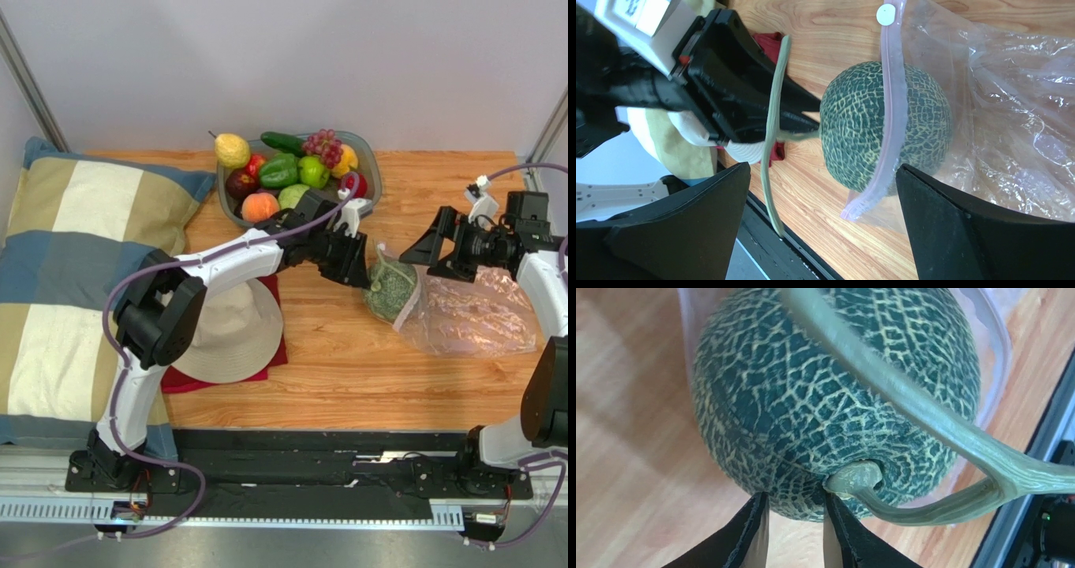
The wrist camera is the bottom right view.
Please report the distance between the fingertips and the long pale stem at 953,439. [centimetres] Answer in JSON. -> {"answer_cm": 6.9}
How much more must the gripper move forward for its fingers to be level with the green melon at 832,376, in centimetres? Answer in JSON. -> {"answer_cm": 1.8}
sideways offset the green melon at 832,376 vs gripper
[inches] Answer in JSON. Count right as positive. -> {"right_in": 0.5}
